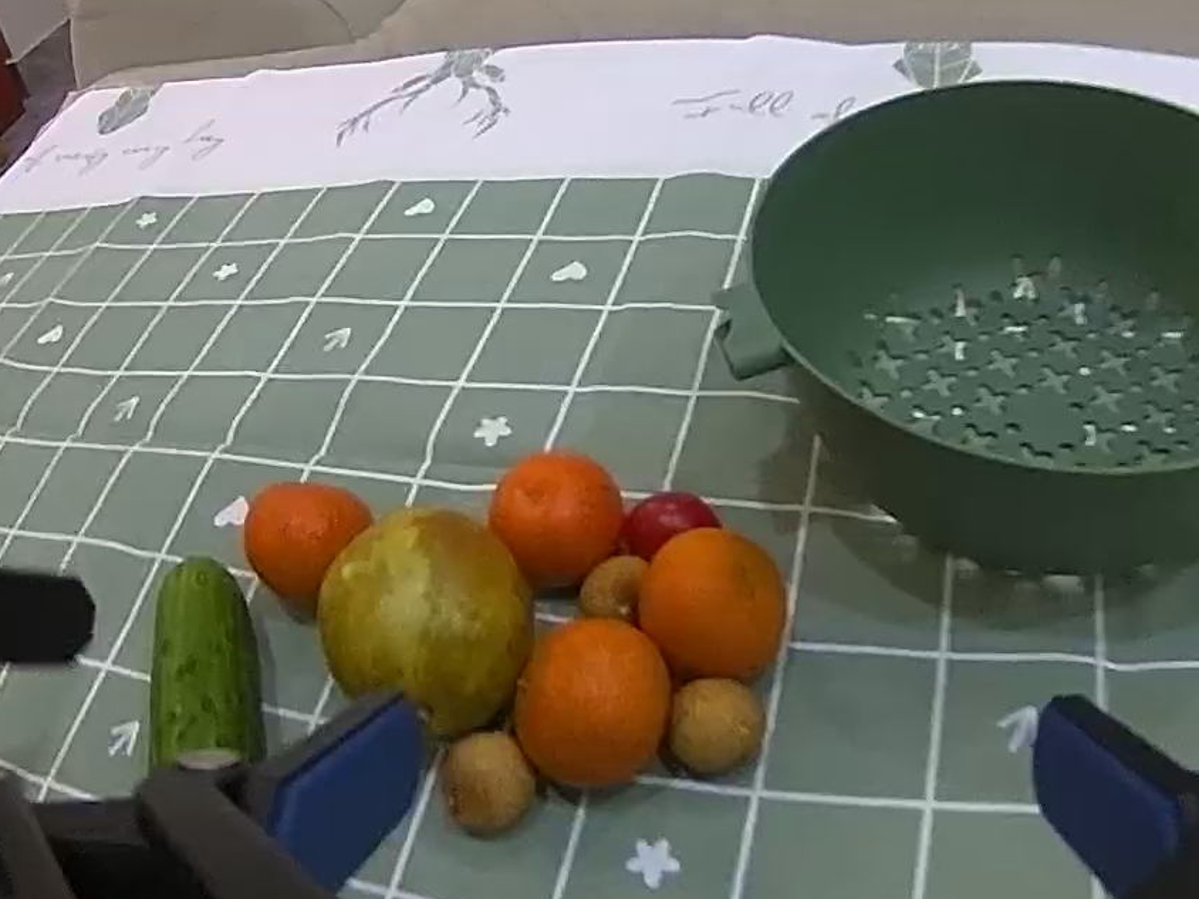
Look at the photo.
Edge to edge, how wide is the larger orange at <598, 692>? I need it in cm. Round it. around 4 centimetres
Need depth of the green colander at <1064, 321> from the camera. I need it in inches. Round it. around 16 inches
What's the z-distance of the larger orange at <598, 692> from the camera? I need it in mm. around 268 millimetres
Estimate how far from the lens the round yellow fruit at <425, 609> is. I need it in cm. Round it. around 27 centimetres
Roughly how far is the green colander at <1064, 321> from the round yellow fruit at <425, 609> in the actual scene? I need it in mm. around 259 millimetres
